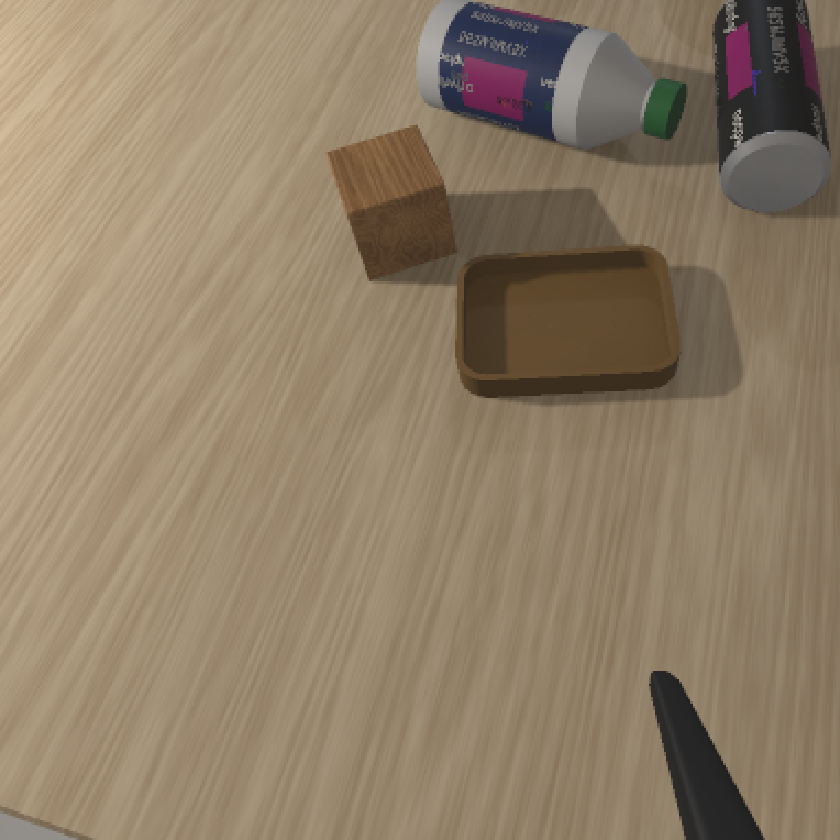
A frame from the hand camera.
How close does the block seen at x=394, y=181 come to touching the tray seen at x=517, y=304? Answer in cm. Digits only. 2.1
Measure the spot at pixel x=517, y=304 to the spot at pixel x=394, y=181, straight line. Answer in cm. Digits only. 8.6
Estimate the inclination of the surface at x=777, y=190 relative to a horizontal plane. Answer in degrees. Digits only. 90
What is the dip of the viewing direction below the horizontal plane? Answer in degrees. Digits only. 57
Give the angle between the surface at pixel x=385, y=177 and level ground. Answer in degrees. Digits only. 0
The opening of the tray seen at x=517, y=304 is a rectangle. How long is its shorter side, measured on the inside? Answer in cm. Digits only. 7.1
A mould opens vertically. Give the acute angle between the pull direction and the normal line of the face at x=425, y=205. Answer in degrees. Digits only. 90
